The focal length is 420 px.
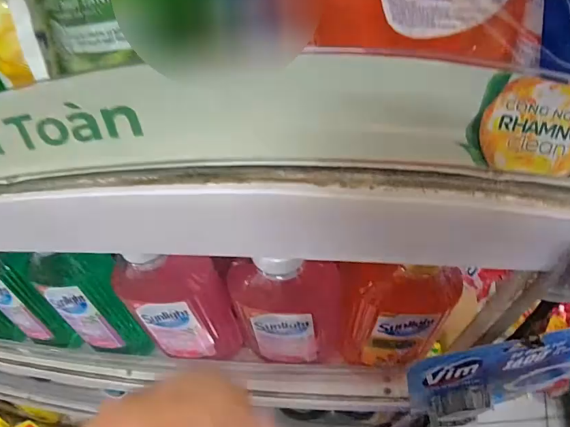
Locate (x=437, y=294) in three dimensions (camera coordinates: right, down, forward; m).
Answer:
(0.126, 0.063, 0.327)

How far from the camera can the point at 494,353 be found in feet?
0.83

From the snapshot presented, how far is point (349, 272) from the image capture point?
0.36m

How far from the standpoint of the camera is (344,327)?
40.6 cm

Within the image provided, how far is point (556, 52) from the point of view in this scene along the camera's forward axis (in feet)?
0.43

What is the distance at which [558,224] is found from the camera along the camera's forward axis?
169mm

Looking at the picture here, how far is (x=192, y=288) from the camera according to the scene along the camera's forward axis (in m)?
0.35

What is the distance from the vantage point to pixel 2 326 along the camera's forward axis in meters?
0.48

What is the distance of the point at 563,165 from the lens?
0.532ft

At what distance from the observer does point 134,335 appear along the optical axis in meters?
0.47
